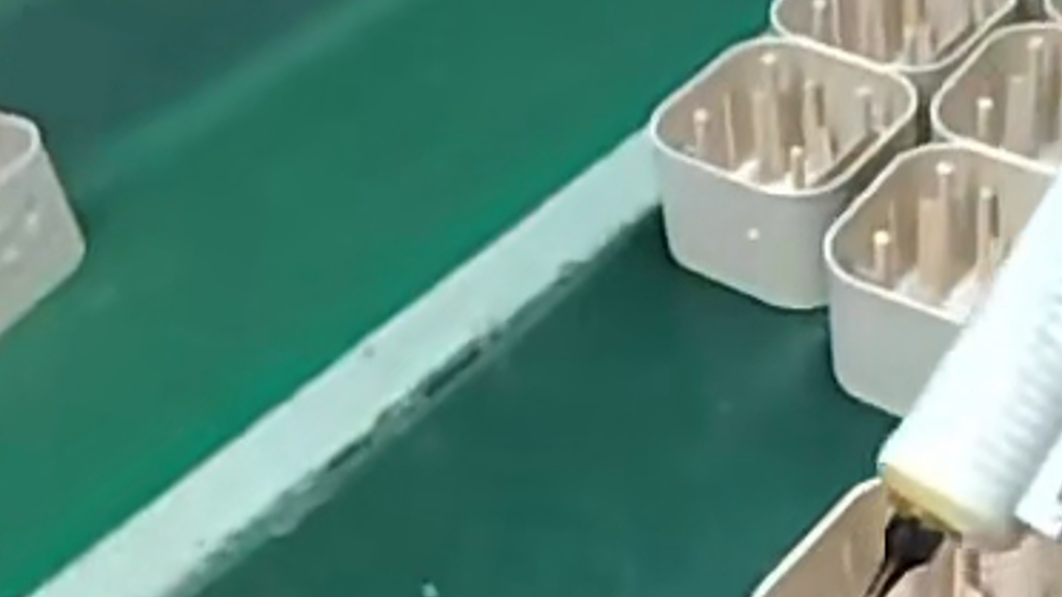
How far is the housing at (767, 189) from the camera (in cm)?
65.6
